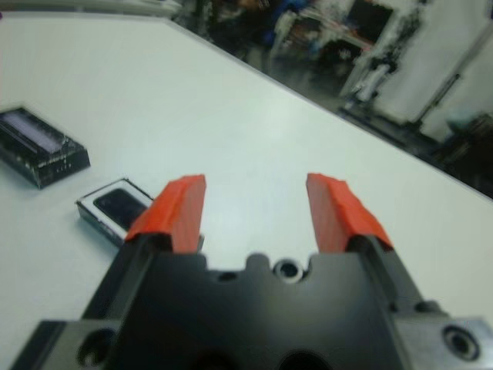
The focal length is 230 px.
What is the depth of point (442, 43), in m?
2.369
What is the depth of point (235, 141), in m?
0.366
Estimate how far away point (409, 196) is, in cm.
39.9
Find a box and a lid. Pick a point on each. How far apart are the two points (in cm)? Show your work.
Box: pixel (91, 211), depth ≈ 19.1 cm
Lid: pixel (42, 151), depth ≈ 21.2 cm
Offset across the image ≈ 8.3 cm
Depth offset = 21.2 - 19.1 = 2.1 cm
Total distance = sqrt(offset across the image^2 + depth offset^2) = sqrt(8.3^2 + 2.1^2) = 8.6 cm
